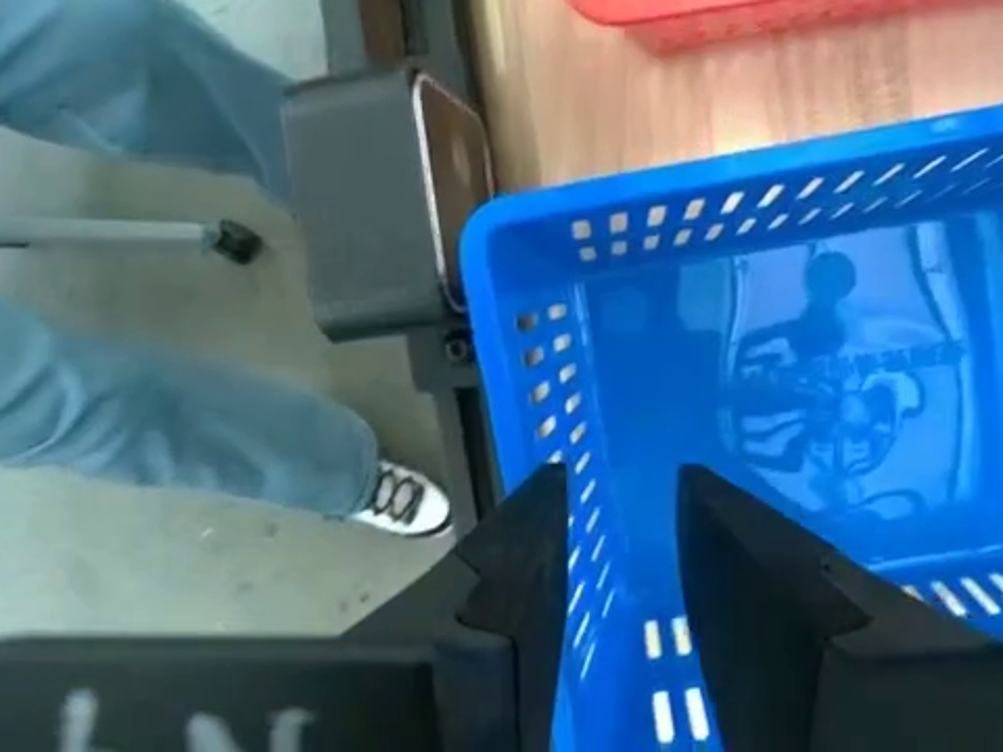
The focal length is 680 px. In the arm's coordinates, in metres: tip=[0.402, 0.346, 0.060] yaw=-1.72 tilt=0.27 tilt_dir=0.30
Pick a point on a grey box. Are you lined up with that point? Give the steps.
Grey box: pixel (383, 199)
Going straight down, the gripper lands at: (639, 423)
Gap right in the picture ≈ -0.042 m
Gap up in the picture ≈ 0.047 m
Picture right, in the arm's axes = (cos(yaw), sin(yaw)) = (cos(-1.72), sin(-1.72)) = (-0.149, -0.989)
Picture up, in the arm's axes = (-sin(yaw), cos(yaw)) = (0.989, -0.149)
Move = gap right · picture right + gap up · picture up = -0.042 · (-0.149, -0.989) + 0.047 · (0.989, -0.149) = (0.053, 0.035) m
Goal = tip + move = (0.402, 0.346) + (0.053, 0.035) = (0.455, 0.381) m
Distance to move = √(0.053² + 0.035²) = 0.064 m
Lined up (within 0.02 m)? 0.064 ≥ 0.02, so no
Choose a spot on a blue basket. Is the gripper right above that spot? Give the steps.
Blue basket: pixel (880, 356)
Going straight down, the gripper lands at: (639, 423)
Gap right in the picture ≈ 0.059 m
Gap up in the picture ≈ 0.018 m
Picture right, in the arm's axes = (cos(yaw), sin(yaw)) = (cos(-1.72), sin(-1.72)) = (-0.149, -0.989)
Picture up, in the arm's axes = (-sin(yaw), cos(yaw)) = (0.989, -0.149)
Move = gap right · picture right + gap up · picture up = 0.059 · (-0.149, -0.989) + 0.018 · (0.989, -0.149) = (0.009, -0.061) m
Goal = tip + move = (0.402, 0.346) + (0.009, -0.061) = (0.411, 0.285) m
Distance to move = √(0.009² + (-0.061)²) = 0.062 m
Lined up (within 0.02 m)? 0.062 ≥ 0.02, so no
